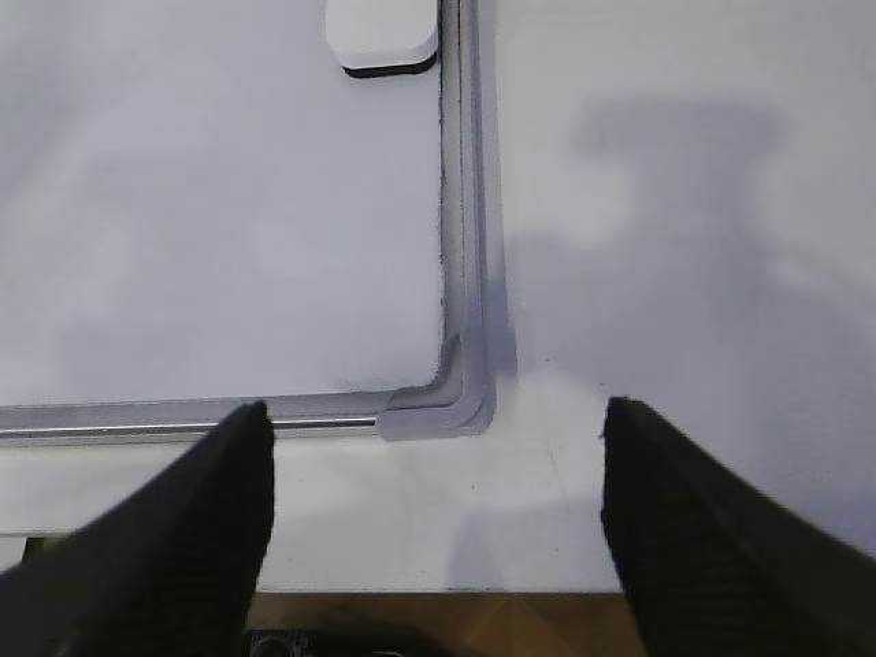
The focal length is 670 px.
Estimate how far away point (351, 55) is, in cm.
36.8
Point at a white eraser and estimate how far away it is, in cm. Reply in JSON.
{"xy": [375, 37], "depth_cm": 36.3}
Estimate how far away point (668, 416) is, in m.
0.297
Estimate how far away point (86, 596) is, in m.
0.066
